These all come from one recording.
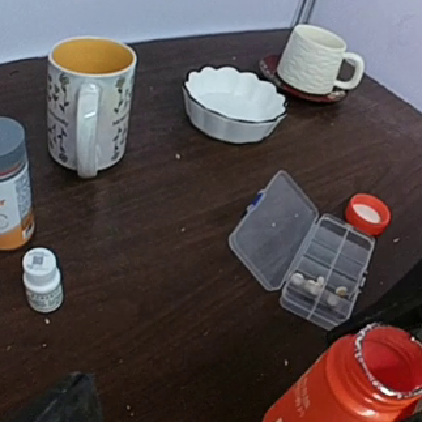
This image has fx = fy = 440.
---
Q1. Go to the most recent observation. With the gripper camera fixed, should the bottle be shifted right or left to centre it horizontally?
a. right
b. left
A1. b.

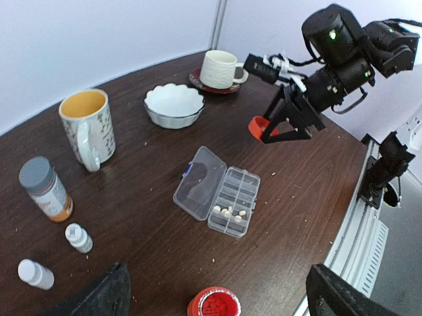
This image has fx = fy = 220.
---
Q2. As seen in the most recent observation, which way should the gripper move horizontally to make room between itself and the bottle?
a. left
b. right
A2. b.

